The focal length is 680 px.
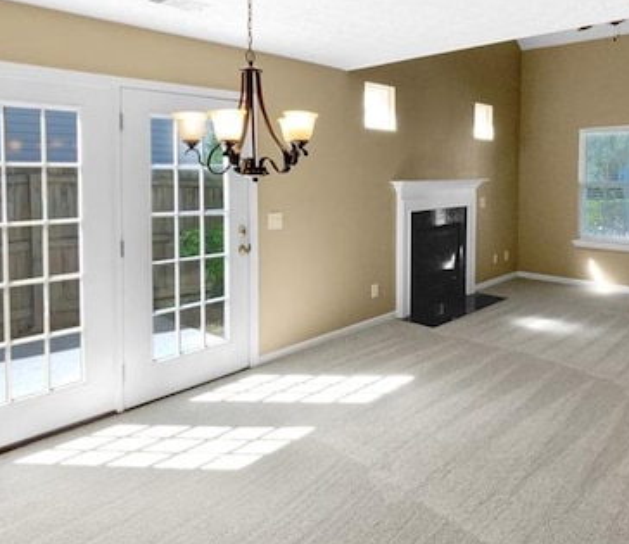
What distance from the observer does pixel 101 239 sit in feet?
13.8

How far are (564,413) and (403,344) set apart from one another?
6.60 feet

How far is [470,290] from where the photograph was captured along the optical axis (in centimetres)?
793

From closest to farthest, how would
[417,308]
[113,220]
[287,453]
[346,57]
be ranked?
[287,453]
[113,220]
[346,57]
[417,308]

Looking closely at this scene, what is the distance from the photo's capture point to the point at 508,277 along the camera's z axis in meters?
8.90

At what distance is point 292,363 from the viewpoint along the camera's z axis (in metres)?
5.33

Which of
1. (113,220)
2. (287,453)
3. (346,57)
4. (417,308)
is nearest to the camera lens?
(287,453)

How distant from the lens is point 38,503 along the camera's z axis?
3.16m

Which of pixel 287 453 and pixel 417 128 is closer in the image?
pixel 287 453

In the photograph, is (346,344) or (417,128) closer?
(346,344)

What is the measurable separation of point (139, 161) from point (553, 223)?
19.5 feet

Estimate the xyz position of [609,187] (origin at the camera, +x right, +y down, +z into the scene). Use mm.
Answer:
(3648, -1055, 8073)

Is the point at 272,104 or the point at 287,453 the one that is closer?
the point at 287,453

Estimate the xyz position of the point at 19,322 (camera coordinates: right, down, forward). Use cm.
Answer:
(-156, 28, 385)

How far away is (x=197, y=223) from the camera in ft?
15.7

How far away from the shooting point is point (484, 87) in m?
8.08

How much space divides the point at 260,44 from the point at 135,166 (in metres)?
1.30

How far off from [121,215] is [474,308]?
4.11 m

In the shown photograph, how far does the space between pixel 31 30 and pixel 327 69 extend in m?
2.52

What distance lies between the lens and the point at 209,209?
4.85 m

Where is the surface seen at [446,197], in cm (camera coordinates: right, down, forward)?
(145, -80, 731)

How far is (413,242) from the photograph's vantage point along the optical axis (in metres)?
6.86

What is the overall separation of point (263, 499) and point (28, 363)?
167 cm
